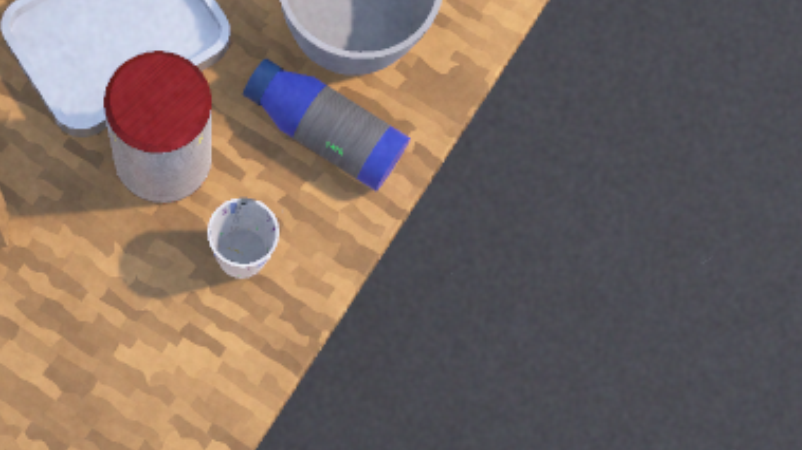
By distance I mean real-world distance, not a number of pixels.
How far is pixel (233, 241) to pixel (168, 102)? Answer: ~134 mm
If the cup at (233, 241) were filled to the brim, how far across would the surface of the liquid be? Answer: ~42 mm
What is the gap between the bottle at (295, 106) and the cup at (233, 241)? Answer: ~63 mm
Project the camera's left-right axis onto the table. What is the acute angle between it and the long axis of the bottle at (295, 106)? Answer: ~32 degrees
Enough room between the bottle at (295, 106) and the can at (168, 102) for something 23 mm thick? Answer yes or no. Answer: Yes
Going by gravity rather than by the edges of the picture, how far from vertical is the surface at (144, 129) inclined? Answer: ~89 degrees
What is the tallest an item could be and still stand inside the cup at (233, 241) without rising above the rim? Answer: ~51 mm
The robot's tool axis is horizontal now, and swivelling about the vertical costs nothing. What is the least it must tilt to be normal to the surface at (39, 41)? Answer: ~90 degrees
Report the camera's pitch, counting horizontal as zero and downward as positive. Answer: ~74 degrees
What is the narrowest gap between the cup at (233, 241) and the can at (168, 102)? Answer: ~30 mm
